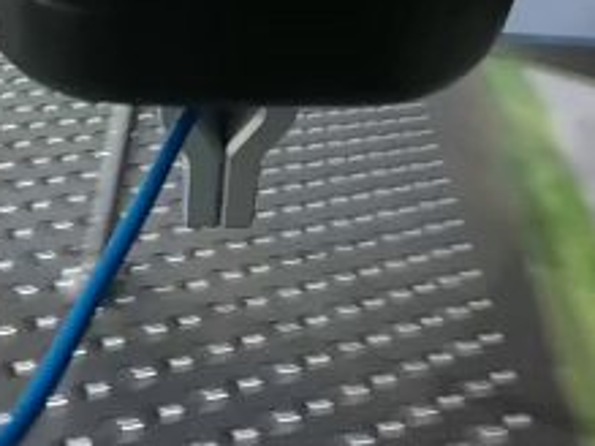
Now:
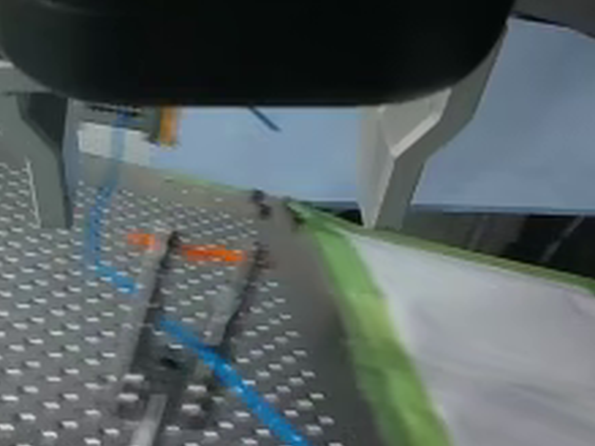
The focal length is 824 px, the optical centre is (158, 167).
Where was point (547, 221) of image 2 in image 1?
out of view
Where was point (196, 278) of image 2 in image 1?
hidden
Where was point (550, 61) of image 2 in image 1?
out of view
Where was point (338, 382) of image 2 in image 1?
[467, 156]
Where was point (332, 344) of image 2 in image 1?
[469, 129]
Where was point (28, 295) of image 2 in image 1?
hidden
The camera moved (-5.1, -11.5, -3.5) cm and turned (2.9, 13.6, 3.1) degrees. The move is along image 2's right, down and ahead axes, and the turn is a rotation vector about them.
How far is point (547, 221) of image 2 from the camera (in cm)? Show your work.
Match in image 1: out of view, so can't triangulate
Estimated depth: about 121.8 cm
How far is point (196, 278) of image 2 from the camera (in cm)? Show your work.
Match in image 1: hidden, so can't triangulate
Estimated depth: about 55.3 cm
